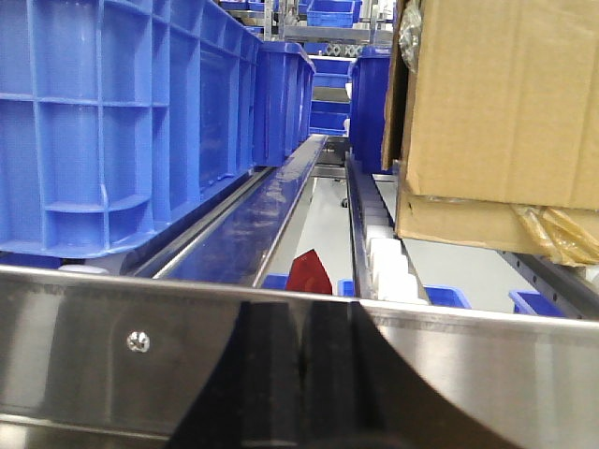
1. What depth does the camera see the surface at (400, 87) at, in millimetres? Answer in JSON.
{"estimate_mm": 345}
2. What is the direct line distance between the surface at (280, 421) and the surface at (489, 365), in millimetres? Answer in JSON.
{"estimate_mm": 129}
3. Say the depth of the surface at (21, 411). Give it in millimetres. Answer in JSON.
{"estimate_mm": 192}
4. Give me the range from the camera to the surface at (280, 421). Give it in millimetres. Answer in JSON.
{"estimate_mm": 69}
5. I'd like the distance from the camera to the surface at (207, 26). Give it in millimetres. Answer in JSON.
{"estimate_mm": 362}
